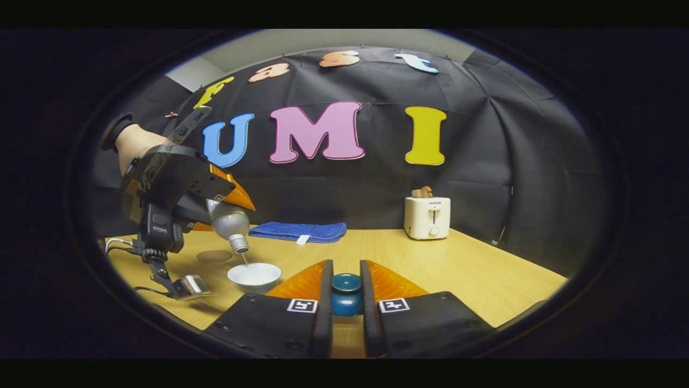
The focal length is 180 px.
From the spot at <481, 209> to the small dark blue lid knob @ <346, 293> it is 70.3 centimetres.
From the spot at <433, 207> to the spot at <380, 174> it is 25.5 centimetres.
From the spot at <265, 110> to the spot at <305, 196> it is 47.2 centimetres.
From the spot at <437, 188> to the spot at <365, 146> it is 32.9 centimetres.
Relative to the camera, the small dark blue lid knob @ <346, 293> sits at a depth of 9.8 centimetres.
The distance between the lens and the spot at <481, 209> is 53.4 centimetres.
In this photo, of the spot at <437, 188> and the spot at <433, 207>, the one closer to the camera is the spot at <433, 207>.
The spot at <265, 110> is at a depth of 59.7 centimetres.
